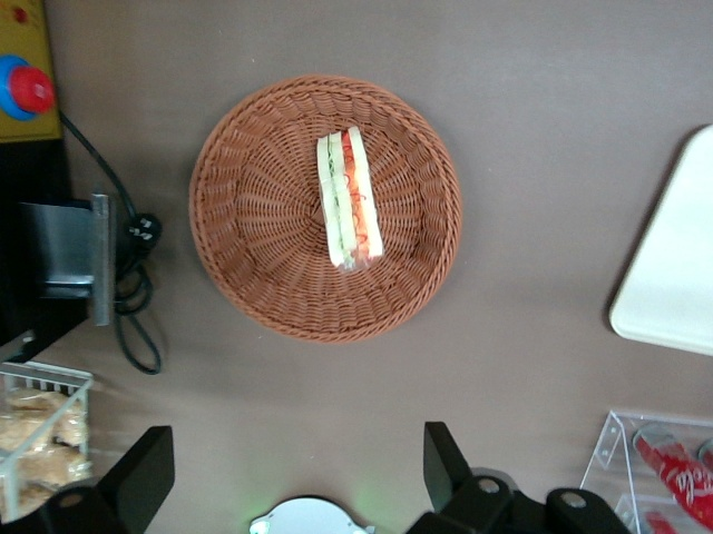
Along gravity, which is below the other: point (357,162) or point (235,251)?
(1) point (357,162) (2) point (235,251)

(2) point (235,251)

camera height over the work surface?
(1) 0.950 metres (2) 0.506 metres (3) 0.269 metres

(2) 0.506 metres

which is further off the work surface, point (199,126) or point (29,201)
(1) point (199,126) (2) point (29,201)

(2) point (29,201)

